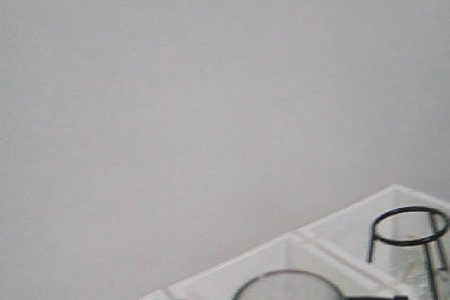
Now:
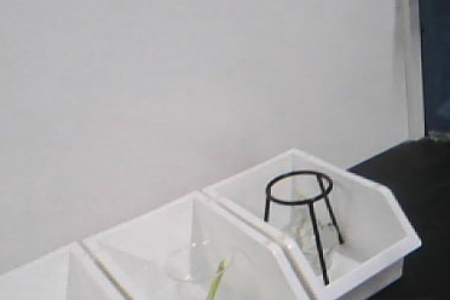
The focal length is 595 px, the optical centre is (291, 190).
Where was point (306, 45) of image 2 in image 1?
[406, 72]
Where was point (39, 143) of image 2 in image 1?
[125, 179]
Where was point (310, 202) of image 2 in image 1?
[425, 242]
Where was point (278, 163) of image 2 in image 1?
[380, 201]
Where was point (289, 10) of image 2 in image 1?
[388, 34]
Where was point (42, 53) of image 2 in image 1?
[131, 83]
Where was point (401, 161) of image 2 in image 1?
out of view
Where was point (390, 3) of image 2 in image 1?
out of view
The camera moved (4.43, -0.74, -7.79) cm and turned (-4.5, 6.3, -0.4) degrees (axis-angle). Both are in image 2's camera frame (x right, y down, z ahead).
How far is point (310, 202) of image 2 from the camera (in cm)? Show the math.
Match in image 1: (425, 242)
Lens distortion: small
Without the rotation = (425, 242) rotated by (4.5, -6.3, 0.4) degrees = (357, 195)
Disparity in x = 357 − 310 = 47 px
Pixels from centre = 357 − 291 = 66 px
Depth = (focal length × move right − pixels from centre × move ahead) / disparity = (595 × 4.43 − 66 × (-7.79)) / 47 = (2635.85 − (-514.14)) / 47 = 3149.99 / 47 = 67.0 cm
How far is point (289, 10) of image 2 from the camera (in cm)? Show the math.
Match in image 1: (388, 34)
Lens distortion: small
Without the rotation = (388, 34) rotated by (4.5, -6.3, 0.4) degrees = (324, -14)
Disparity in x = 324 − 289 = 35 px
Pixels from centre = 324 − 291 = 33 px
Depth = (focal length × move right − pixels from centre × move ahead) / disparity = (595 × 4.43 − 33 × (-7.79)) / 35 = (2635.85 − (-257.07)) / 35 = 2892.92 / 35 = 82.7 cm
